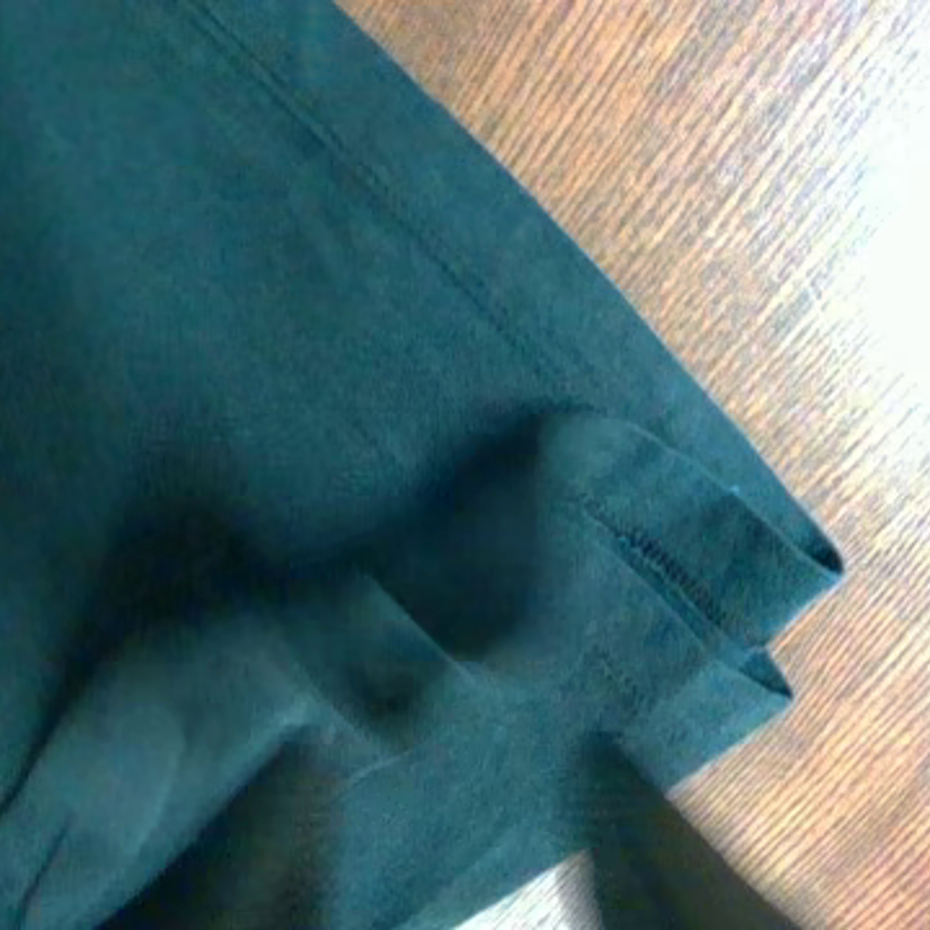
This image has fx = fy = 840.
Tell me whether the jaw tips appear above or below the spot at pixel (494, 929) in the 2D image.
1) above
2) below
1
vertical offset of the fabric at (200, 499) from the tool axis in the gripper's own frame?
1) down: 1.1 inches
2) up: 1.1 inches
1
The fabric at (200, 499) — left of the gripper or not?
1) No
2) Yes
2
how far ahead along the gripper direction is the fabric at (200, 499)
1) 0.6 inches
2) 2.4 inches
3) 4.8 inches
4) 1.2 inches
3
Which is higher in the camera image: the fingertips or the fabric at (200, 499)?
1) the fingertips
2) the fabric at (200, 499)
2
